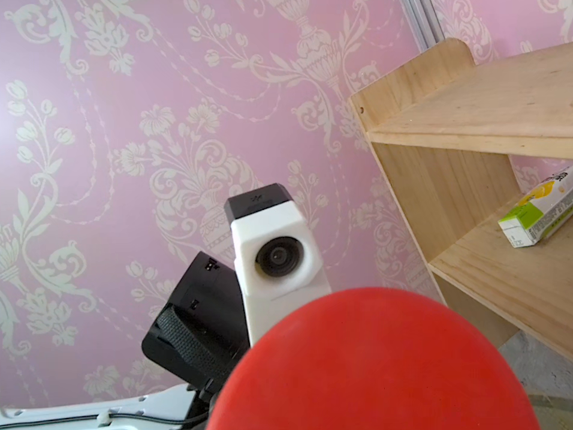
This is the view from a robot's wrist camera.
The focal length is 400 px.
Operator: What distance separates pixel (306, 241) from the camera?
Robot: Depth: 7.1 inches.
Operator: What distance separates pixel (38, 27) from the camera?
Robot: Depth: 24.7 inches.
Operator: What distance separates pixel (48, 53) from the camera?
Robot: Depth: 25.0 inches.
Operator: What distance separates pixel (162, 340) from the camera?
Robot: Depth: 11.0 inches.
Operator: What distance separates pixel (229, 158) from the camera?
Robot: Depth: 27.6 inches.
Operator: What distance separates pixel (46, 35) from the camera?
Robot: Depth: 24.9 inches.
